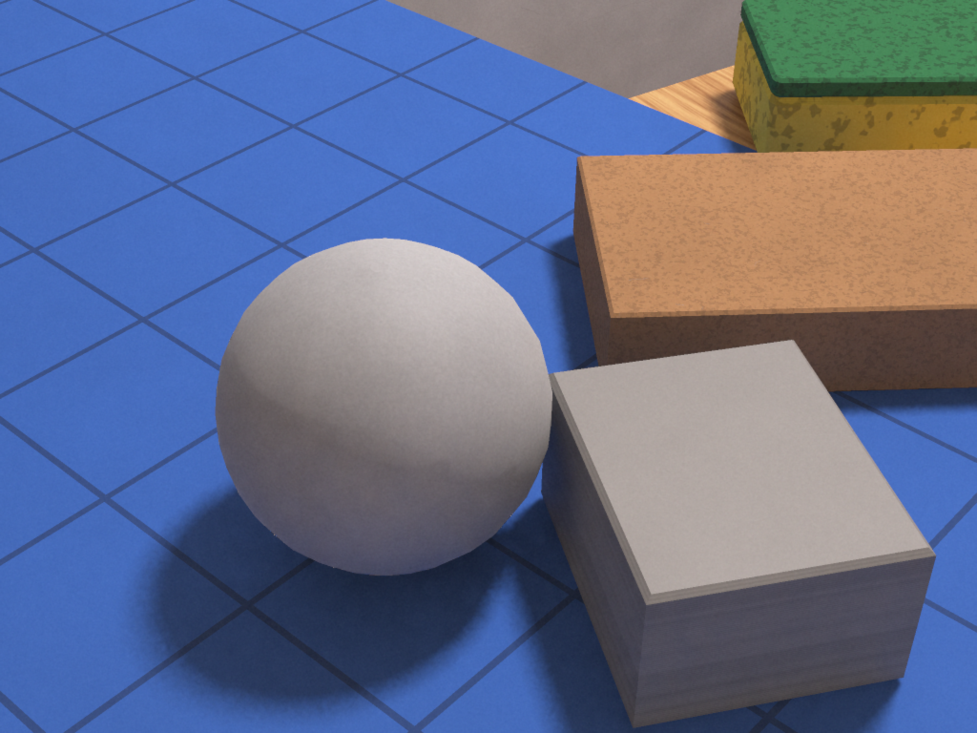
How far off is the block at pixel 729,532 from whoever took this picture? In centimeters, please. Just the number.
27.2
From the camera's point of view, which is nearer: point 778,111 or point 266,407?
point 266,407
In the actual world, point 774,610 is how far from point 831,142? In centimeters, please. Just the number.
20.6
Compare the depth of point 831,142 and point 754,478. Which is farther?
point 831,142
